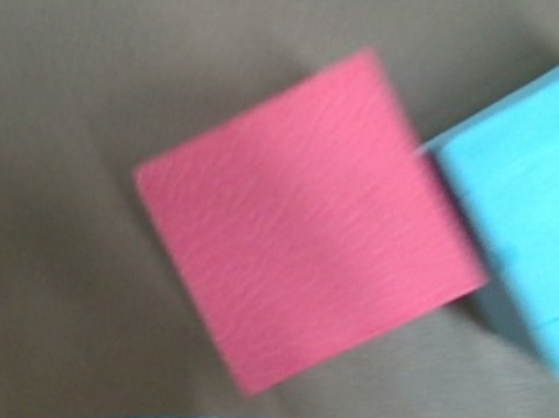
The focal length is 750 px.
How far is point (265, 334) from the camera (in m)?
0.168
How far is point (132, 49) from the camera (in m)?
0.223
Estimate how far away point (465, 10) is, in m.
0.211
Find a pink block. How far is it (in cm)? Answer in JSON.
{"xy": [307, 222], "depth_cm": 16.5}
